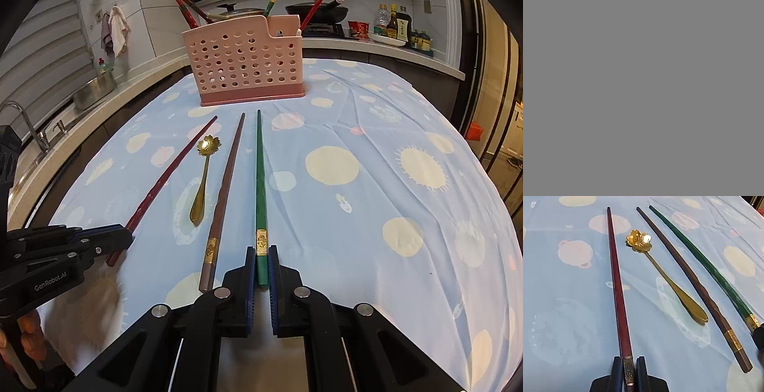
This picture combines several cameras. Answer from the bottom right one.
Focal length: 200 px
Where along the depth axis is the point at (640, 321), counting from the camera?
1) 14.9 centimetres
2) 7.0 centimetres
1
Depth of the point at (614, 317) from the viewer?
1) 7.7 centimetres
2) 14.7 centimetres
2
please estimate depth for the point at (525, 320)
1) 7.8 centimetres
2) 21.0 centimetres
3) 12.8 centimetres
3
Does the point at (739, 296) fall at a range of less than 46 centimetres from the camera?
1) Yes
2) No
1
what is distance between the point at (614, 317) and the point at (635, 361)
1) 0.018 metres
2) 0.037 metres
2
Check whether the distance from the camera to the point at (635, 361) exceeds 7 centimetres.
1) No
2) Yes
2
